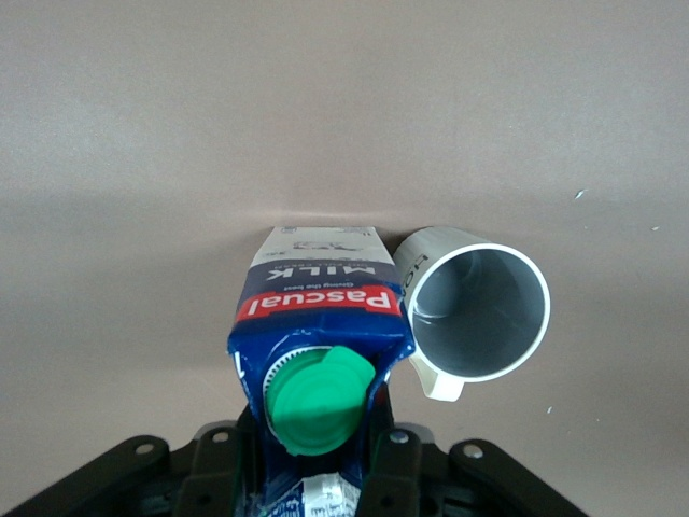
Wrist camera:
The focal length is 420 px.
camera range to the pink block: No pink block in this image.
milk (x, y): (319,312)
can see the cup: Yes.
point-to-point distance point (502,112)–point (73,45): 0.301 metres.
